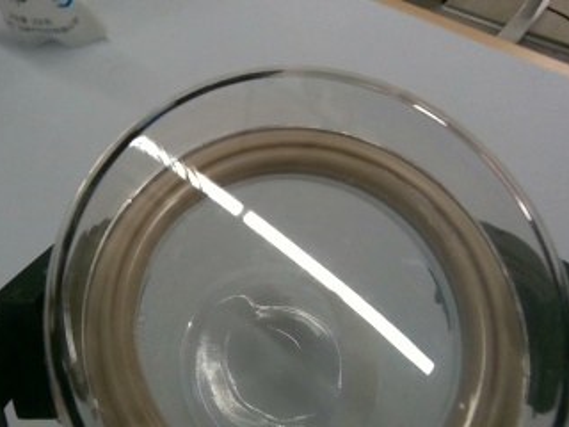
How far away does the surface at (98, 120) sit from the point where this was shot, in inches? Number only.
10.2
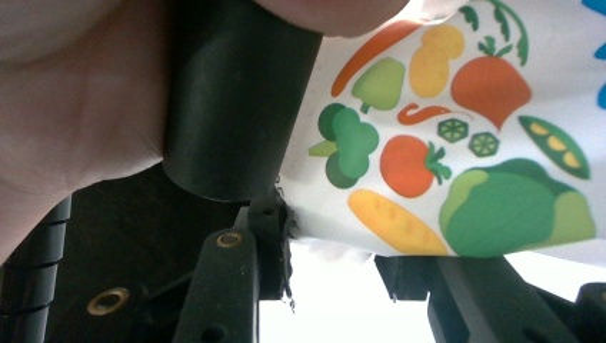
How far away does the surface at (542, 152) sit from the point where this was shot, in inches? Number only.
2.4
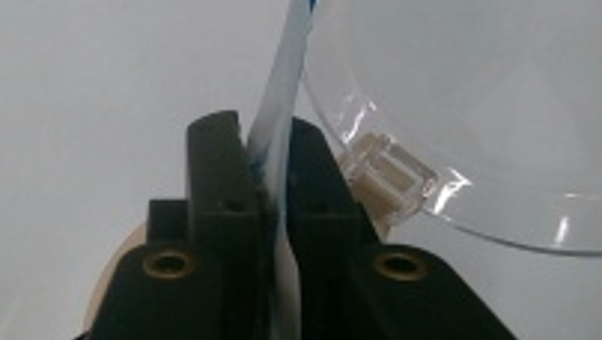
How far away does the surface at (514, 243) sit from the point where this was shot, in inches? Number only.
5.5
